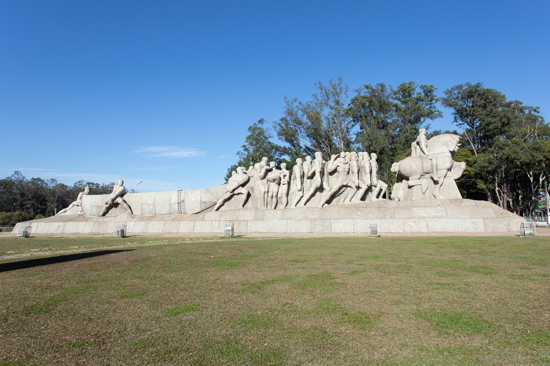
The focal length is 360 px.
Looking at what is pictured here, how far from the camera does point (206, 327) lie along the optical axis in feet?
10.5

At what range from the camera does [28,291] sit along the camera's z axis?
4586 mm

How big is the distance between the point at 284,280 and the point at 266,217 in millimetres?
11353

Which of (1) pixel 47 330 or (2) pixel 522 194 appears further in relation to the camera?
(2) pixel 522 194

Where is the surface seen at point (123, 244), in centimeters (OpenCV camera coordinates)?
(-470, 192, 1128)

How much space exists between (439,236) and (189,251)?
7.75 meters

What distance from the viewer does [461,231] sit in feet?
43.9

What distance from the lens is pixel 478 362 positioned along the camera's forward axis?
8.29 feet

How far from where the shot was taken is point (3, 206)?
49.5m

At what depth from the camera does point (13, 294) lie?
14.5 ft

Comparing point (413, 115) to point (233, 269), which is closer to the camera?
point (233, 269)

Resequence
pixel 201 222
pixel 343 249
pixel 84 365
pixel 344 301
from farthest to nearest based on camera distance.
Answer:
pixel 201 222 → pixel 343 249 → pixel 344 301 → pixel 84 365

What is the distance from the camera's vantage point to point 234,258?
7.48m

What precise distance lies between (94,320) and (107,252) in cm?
598

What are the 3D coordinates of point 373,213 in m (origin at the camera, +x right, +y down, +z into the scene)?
(4.07, 1.27, 15.07)

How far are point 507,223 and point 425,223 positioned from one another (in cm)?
282

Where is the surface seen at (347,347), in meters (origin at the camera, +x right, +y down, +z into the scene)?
(0.56, 1.26, 2.78)

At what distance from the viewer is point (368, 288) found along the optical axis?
14.9 ft

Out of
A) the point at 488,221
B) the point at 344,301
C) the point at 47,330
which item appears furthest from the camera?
the point at 488,221

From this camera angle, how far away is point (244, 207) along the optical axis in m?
17.8

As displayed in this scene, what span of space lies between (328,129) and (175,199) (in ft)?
68.3

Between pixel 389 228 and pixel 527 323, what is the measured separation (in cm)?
1118
